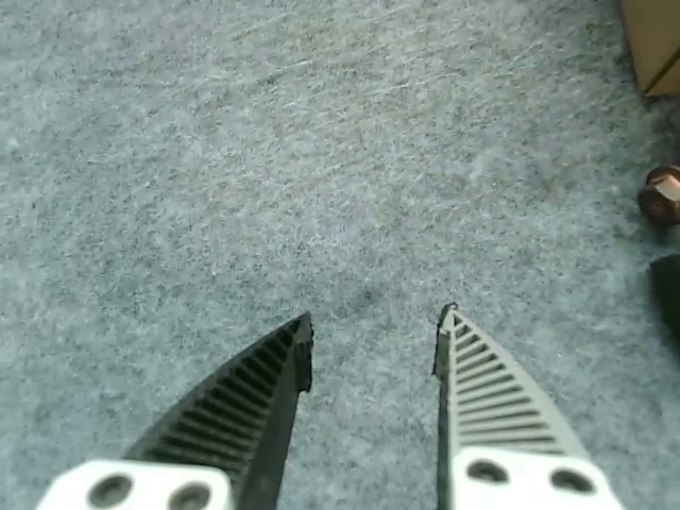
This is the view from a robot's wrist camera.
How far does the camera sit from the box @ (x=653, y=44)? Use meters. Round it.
about 0.15 meters
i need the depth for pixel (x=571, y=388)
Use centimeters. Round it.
about 15 centimeters
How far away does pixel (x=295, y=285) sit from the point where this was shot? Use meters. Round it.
about 0.17 meters
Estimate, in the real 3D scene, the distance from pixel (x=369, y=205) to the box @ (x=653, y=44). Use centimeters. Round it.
about 10 centimeters
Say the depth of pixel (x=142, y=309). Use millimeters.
about 176 millimeters
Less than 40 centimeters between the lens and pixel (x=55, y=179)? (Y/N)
Y
